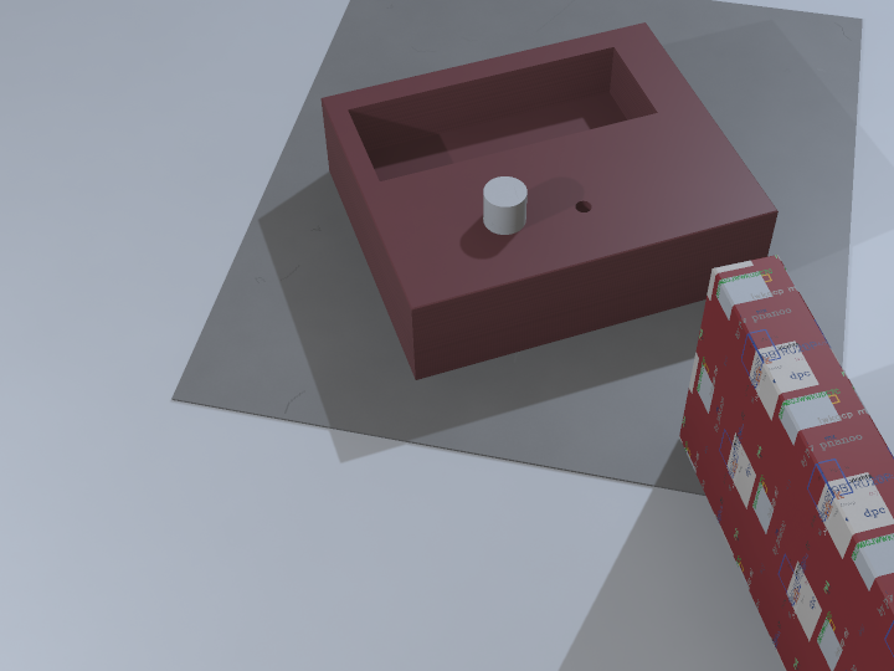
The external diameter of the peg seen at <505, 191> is 17 mm.
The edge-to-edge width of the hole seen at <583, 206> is 7 mm.
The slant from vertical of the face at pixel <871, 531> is 90 degrees.
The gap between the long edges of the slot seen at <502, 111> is 48 mm.
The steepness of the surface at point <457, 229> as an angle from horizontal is 0 degrees.
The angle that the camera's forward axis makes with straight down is 40 degrees.
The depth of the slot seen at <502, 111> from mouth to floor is 27 mm.
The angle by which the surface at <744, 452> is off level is 90 degrees.
